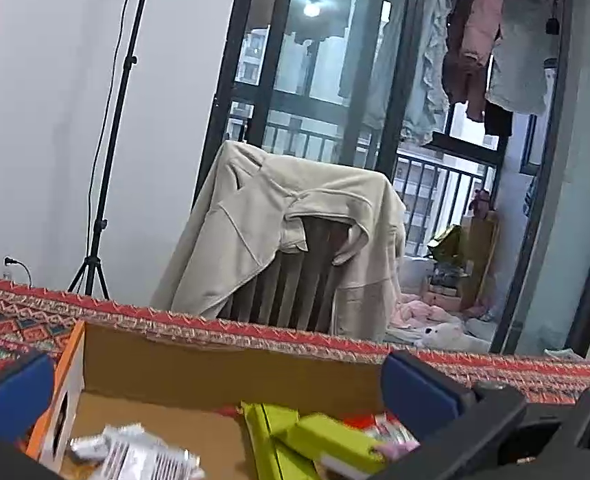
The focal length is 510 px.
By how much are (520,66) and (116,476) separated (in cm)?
331.9

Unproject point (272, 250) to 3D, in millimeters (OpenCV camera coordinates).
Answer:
(-55, 26, 1233)

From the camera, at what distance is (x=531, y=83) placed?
2.957 metres

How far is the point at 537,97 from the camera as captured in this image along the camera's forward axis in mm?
2986

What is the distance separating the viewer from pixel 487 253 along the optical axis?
3.986m

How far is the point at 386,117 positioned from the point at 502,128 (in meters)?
2.166

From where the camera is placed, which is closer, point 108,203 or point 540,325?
point 108,203

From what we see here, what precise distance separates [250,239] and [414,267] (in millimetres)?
2982

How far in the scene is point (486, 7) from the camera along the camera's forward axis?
8.402ft

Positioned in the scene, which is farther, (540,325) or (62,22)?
(540,325)

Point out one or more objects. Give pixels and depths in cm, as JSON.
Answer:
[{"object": "open cardboard box", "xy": [223, 373], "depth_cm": 44.6}]

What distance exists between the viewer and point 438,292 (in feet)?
12.863

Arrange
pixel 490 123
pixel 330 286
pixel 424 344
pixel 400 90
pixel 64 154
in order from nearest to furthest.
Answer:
pixel 330 286 < pixel 64 154 < pixel 400 90 < pixel 424 344 < pixel 490 123

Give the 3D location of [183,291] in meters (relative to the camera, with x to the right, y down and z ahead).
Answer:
(-0.266, 0.124, 1.211)

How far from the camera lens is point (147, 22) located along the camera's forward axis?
5.547ft

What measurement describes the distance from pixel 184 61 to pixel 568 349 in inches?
99.35

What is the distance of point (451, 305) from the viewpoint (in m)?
3.899

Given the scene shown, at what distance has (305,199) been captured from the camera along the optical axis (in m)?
1.242
